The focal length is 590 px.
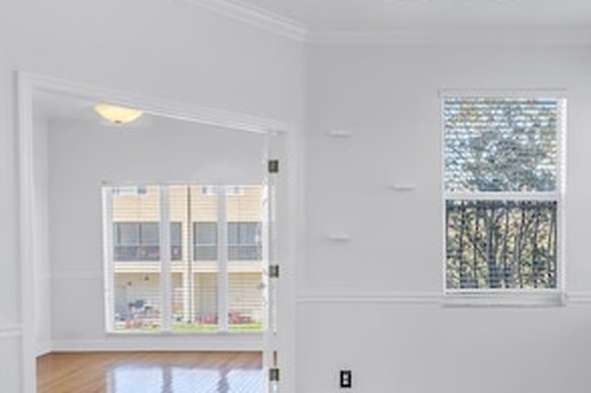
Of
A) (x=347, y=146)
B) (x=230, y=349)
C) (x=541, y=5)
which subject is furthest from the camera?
(x=230, y=349)

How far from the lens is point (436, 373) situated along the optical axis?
4.08 meters

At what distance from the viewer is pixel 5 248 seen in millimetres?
3044

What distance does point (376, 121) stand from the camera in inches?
168

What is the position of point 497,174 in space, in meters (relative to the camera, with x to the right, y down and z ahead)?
(1.49, -0.16, 4.18)

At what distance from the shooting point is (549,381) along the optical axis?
12.9 ft

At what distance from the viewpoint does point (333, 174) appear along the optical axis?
14.1ft

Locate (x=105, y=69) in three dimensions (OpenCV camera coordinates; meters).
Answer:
(-0.98, -0.66, 3.44)

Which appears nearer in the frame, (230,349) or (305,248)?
(305,248)

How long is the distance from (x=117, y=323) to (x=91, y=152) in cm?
204

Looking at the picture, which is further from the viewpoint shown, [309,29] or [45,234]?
[45,234]

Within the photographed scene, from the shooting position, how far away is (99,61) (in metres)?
3.42

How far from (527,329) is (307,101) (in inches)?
90.5

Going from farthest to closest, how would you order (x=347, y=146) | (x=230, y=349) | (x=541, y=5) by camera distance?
(x=230, y=349), (x=347, y=146), (x=541, y=5)

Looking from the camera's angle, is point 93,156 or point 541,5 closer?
point 541,5

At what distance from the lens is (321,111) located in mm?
4345

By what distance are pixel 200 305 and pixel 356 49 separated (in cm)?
410

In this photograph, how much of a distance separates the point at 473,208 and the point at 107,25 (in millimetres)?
2594

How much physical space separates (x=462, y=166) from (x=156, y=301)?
4.51 meters

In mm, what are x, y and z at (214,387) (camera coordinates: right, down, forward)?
(-698, 1732, 5301)

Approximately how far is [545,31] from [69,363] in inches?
226

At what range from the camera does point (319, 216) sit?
14.0 ft

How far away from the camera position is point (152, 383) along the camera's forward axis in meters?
5.57
